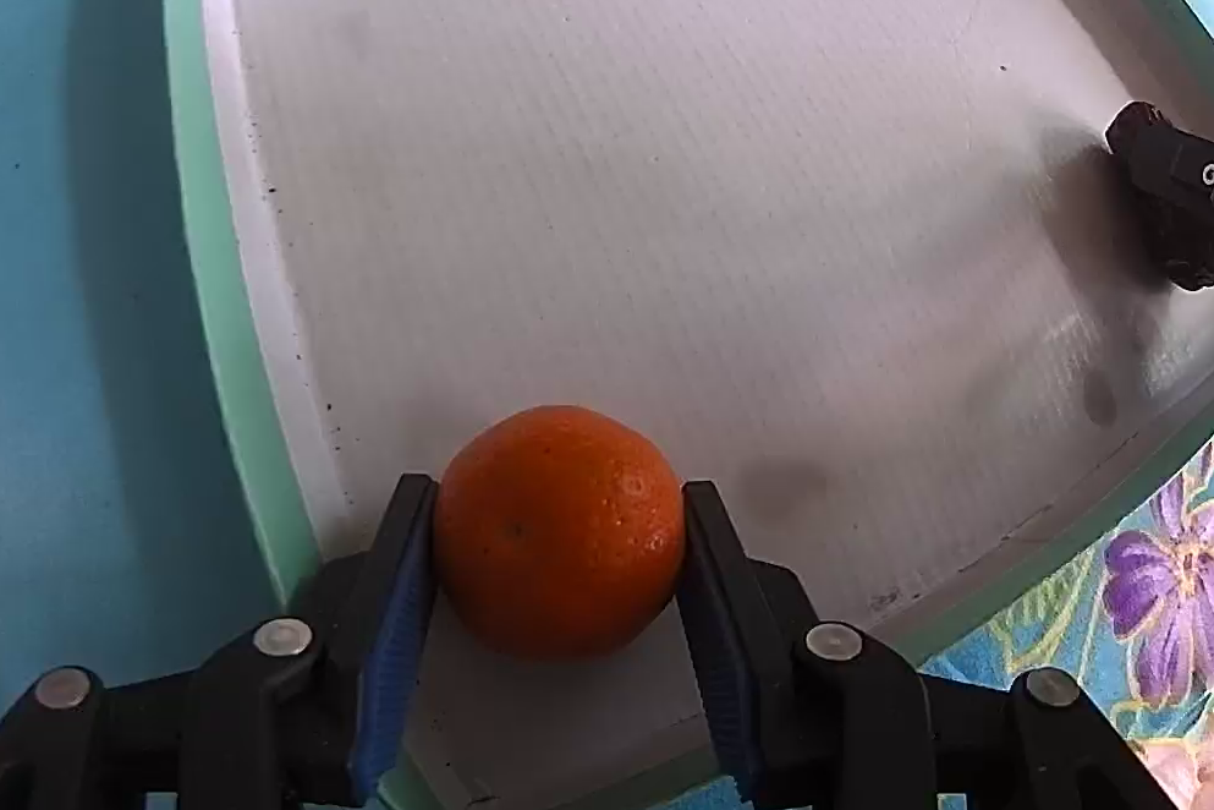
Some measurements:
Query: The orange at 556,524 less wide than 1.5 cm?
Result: No
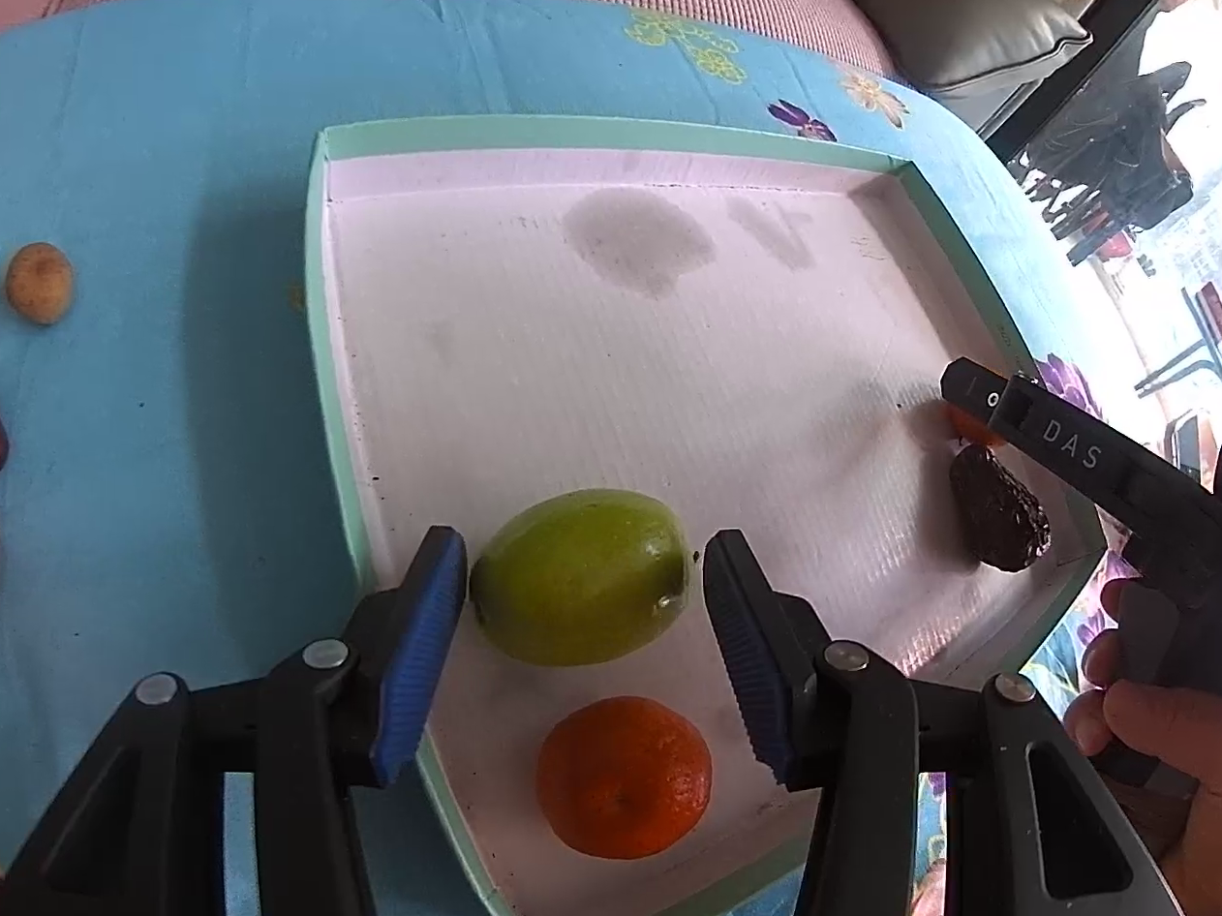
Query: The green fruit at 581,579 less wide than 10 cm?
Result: Yes
